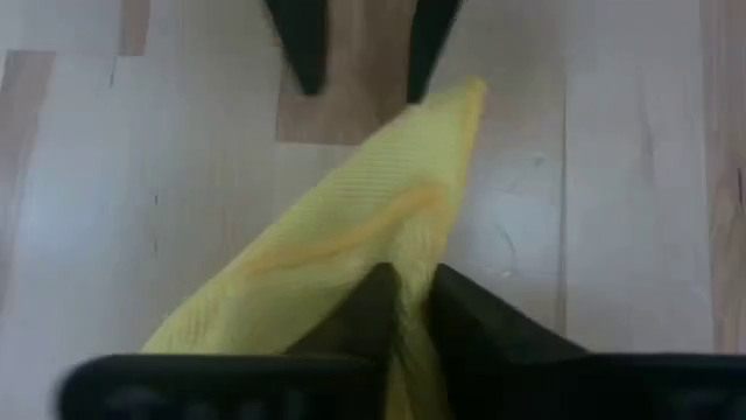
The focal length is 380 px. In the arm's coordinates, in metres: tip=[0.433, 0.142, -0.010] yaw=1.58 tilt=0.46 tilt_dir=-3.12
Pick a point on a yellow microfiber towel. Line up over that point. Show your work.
Yellow microfiber towel: at (374, 217)
Spot straight below the gripper: (411, 276)
Offset right in the image ≈ -0.011 m
Offset up in the image ≈ 0.016 m
Image right, in the arm's axes = (cos(yaw), sin(yaw)) = (cos(1.58), sin(1.58)) = (-0.009, 1.000)
Image up, in the arm's axes = (-sin(yaw), cos(yaw)) = (-1.000, -0.009)
Move = offset right × image right + offset up × image up = -0.011 × (-0.009, 1.000) + 0.016 × (-1.000, -0.009) = (-0.016, -0.011) m
Goal = tip + move = (0.433, 0.142) + (-0.016, -0.011) = (0.417, 0.131) m
Length of the move = √((-0.016)² + (-0.011)²) = 0.019 m
Lined up before moving (within 0.02 m)? 0.019 < 0.02, so yes
